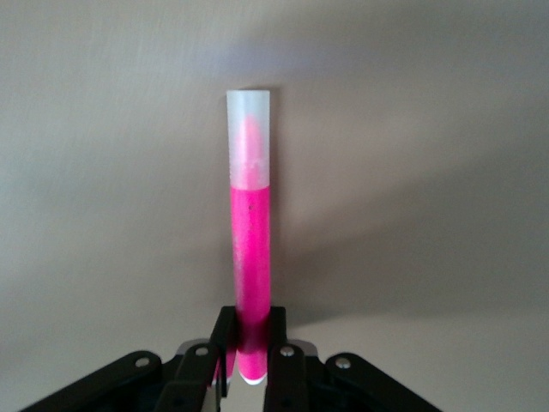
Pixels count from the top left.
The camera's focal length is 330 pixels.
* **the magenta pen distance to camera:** 11 cm
